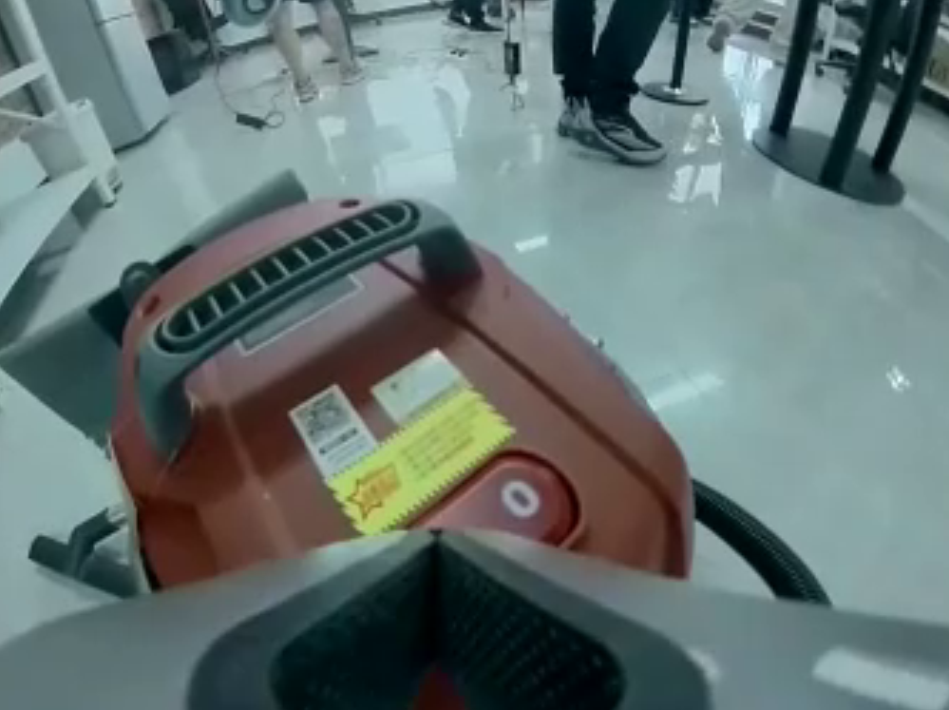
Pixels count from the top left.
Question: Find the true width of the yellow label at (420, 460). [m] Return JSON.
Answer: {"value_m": 0.026}

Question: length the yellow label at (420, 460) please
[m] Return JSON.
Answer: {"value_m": 0.059}

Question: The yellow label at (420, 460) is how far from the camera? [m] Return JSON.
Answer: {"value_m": 0.136}

